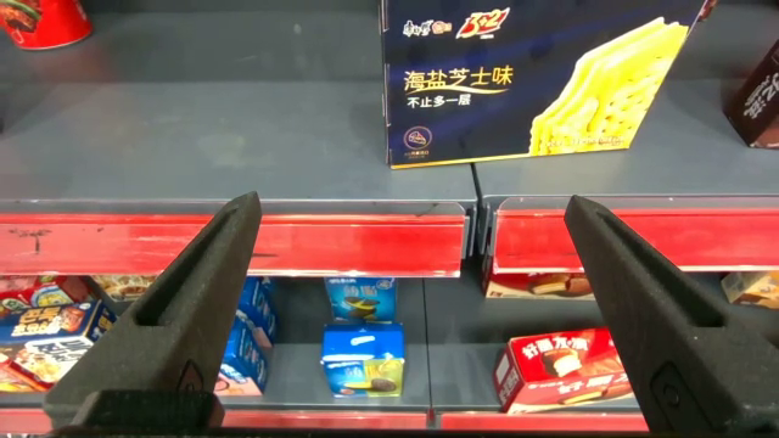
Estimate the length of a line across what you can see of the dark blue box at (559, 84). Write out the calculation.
Physical span ≈ 16.0 cm
Endpoints: (385, 84), (661, 84)
Span in pixels = 661 − 385 = 276 px
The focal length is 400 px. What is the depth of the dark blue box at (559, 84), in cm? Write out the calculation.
Depth = focal length × physical span / span in pixels = 400 × 16.0 / 276 = 23.2 cm
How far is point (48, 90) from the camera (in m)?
0.328
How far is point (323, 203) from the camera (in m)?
0.240
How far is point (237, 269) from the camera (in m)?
0.103
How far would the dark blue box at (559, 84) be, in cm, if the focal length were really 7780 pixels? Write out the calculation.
Depth = focal length × physical span / span in pixels = 7780 × 16.0 / 276 = 451.0 cm
